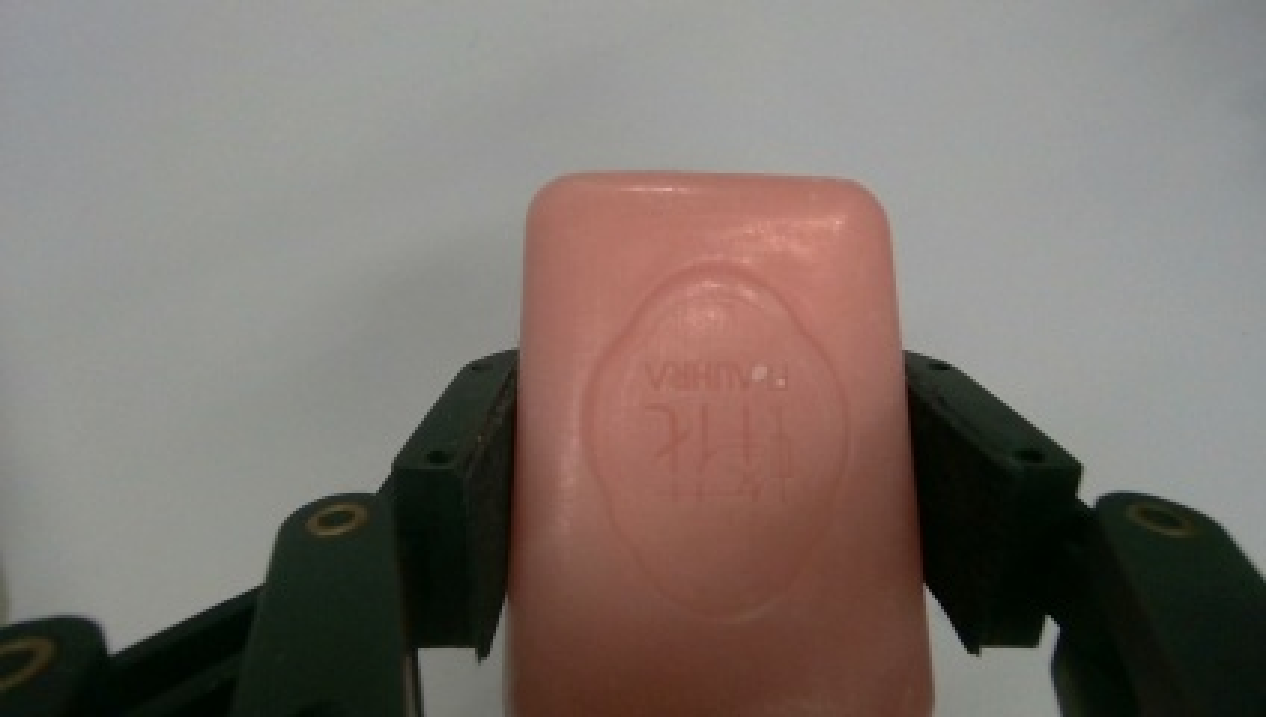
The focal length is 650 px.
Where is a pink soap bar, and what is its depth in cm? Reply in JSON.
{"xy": [718, 578], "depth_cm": 7.6}
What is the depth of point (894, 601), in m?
0.077
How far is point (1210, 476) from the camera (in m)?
0.179
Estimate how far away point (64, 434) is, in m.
0.162
